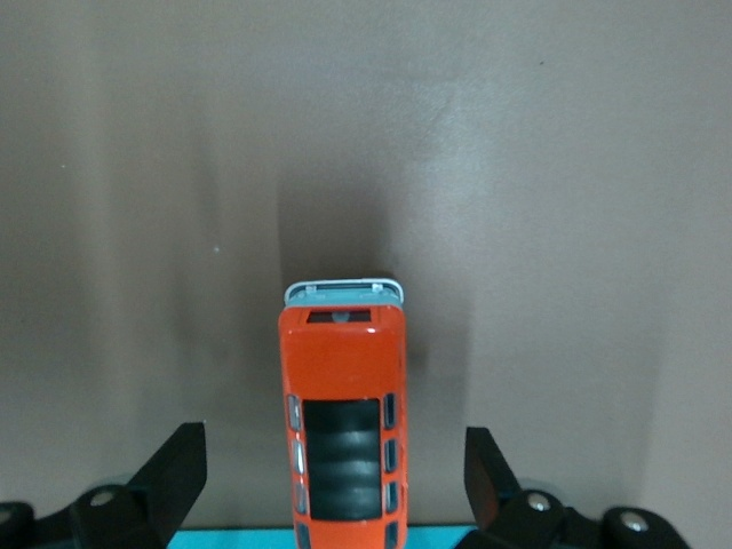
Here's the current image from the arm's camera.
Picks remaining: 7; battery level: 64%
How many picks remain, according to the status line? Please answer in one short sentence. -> There are 7 picks remaining.
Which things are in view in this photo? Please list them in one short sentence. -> The photo shows an orange toy vehicle, two black gripper fingers, a bright blue strip and a grey surface.
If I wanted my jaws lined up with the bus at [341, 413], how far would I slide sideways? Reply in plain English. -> Roughly 0.1cm to the right.
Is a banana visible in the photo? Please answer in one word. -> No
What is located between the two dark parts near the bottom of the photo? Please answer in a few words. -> An orange toy vehicle
